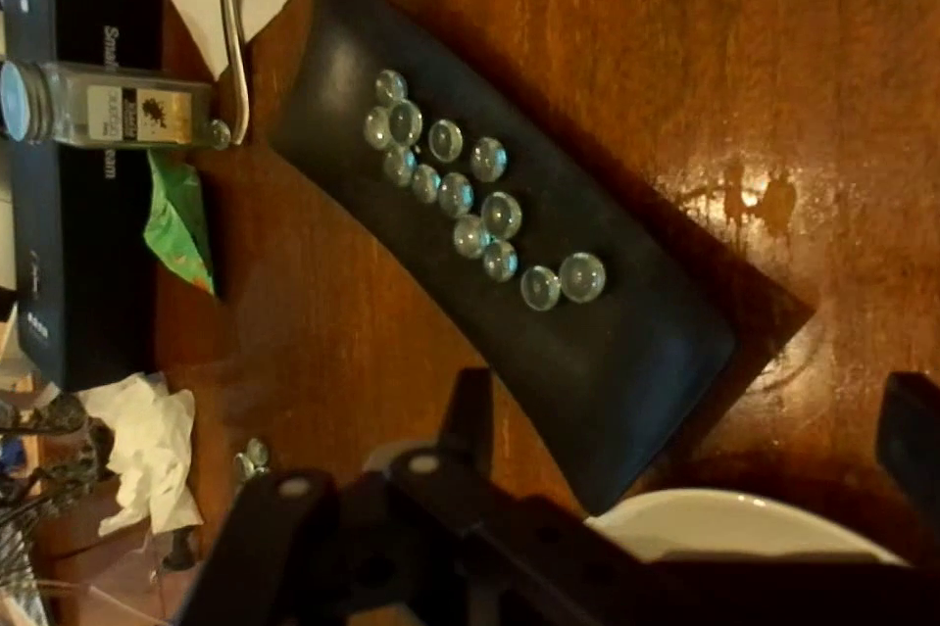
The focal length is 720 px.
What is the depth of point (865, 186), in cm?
23.3
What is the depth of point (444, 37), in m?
0.333
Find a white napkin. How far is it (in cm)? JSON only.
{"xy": [147, 414], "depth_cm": 56.8}
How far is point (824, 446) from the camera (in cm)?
25.7
